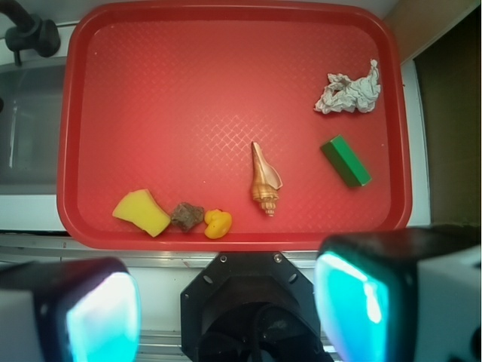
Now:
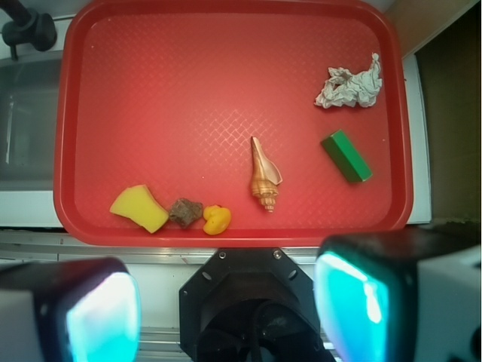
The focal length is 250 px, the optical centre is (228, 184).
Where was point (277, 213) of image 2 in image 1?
[277, 217]
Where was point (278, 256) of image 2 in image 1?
[278, 260]
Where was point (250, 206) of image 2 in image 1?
[251, 210]
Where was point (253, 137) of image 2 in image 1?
[253, 142]
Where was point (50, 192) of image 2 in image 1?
[53, 196]
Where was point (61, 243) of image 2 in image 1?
[64, 246]
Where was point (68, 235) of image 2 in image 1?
[71, 239]
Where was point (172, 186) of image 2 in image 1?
[173, 191]
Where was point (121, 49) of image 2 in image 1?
[124, 55]
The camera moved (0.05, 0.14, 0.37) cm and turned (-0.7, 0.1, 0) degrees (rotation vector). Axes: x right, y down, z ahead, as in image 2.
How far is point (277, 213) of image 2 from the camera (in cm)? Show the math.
In image 1: (277, 217)
Lens distortion: small
Without the rotation = (277, 217) rotated by (0.7, -0.1, 0) degrees = (276, 214)
Shift in x = 276 - 277 = -1 px, too small to triangulate
Depth: about 28.1 cm
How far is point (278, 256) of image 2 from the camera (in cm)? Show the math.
In image 1: (278, 260)
Lens distortion: small
Without the rotation = (278, 260) rotated by (0.7, -0.1, 0) degrees = (277, 257)
Shift in x = 277 - 278 = -1 px, too small to triangulate
Depth: about 26.1 cm
